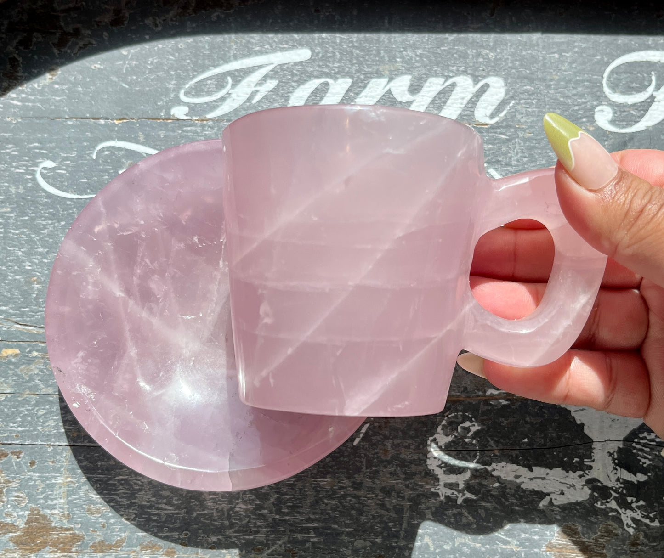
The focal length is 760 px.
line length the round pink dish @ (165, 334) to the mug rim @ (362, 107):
10.3 cm
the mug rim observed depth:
18.4 cm
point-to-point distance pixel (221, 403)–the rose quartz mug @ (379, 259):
8.5 cm
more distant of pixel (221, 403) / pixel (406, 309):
pixel (221, 403)
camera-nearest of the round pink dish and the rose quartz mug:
the rose quartz mug
